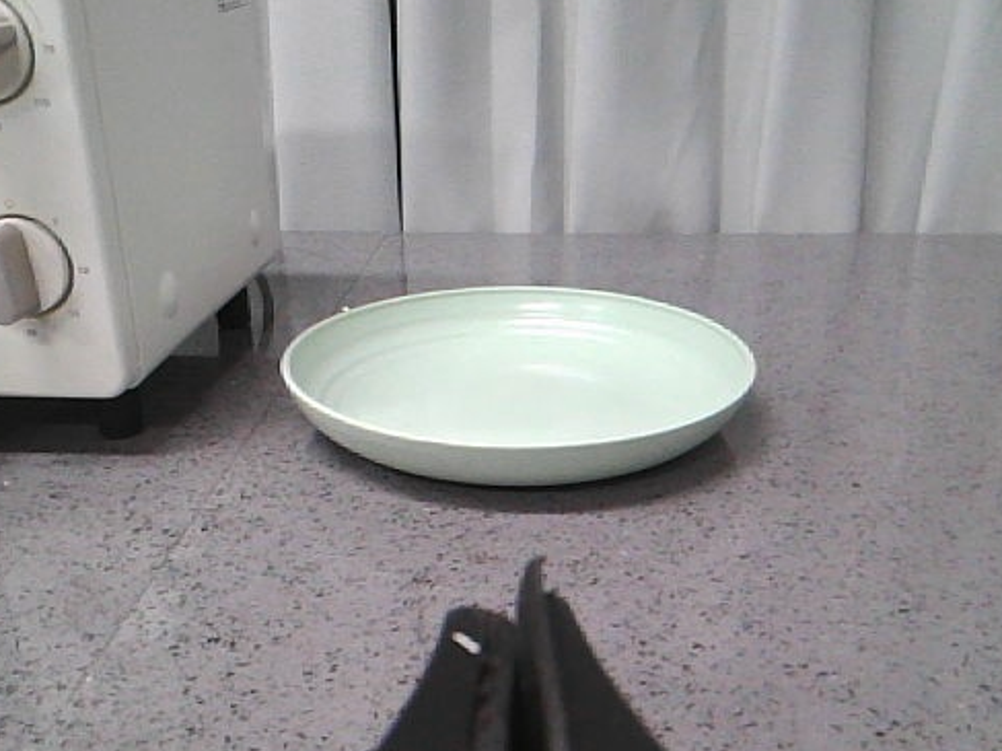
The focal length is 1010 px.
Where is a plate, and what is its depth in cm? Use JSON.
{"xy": [472, 385], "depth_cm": 46.1}
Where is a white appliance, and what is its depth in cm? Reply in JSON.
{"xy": [79, 79], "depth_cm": 34.3}
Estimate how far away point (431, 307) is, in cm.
51.2
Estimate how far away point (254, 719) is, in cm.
25.7
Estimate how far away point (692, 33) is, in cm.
70.3
